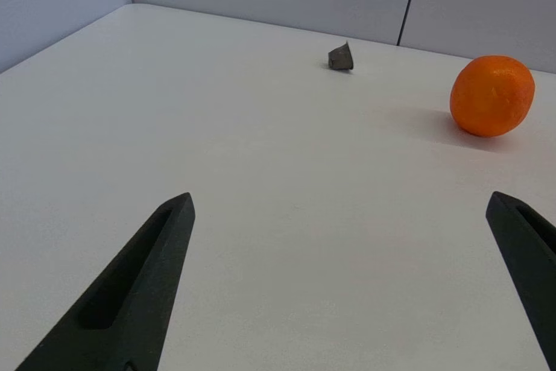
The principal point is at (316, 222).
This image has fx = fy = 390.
Operator: Hey, could you tell me where the ball sits relative to the gripper camera? Give me x, y, z in centimeters, with the axes defined as x forward, y right, z down.
Robot: 35.3, 16.0, -11.5
Operator: From the gripper camera's point of view, where exactly is the capsule? Please answer with x, y, z in centimeters using the axes x forward, y right, z down.
Robot: 47.3, 3.1, -20.1
